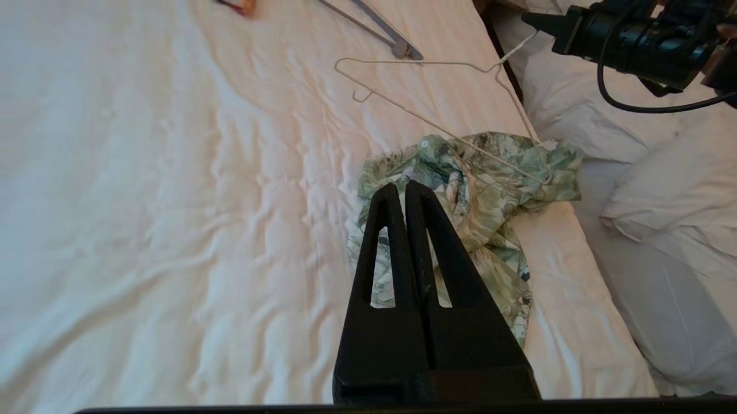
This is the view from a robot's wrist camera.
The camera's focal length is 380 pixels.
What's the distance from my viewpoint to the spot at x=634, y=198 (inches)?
42.0 in
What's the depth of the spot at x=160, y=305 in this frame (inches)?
14.8 in
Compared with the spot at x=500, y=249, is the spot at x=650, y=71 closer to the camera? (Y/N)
Y
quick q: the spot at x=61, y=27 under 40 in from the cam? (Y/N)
Y
